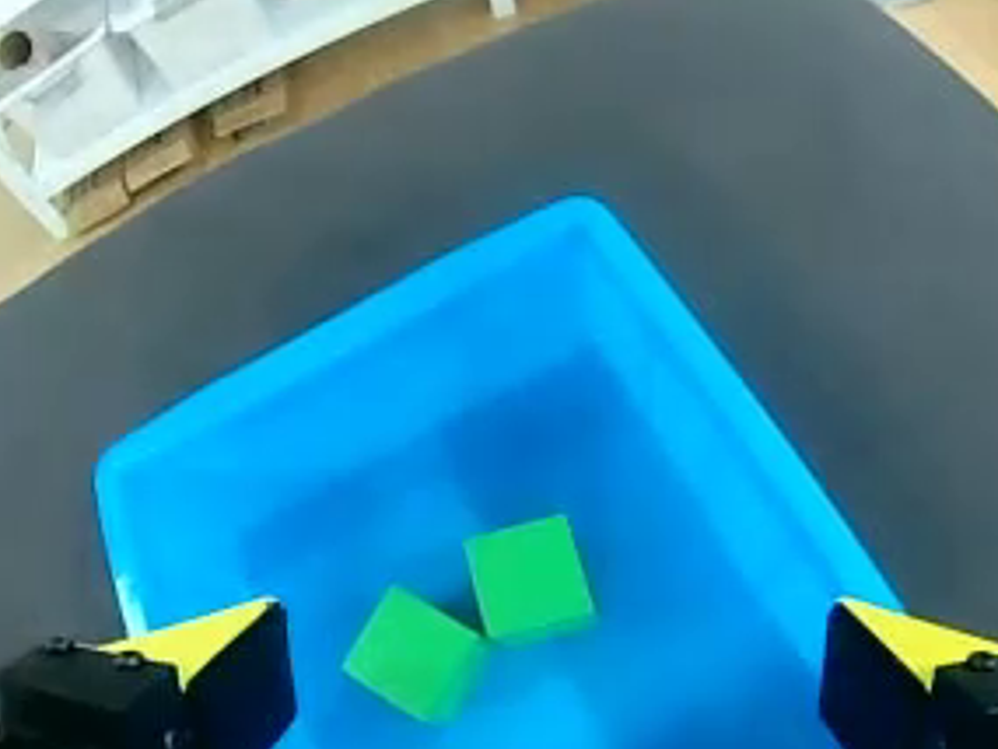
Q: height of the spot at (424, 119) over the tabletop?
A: 0.0 inches
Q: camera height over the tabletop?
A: 9.2 inches
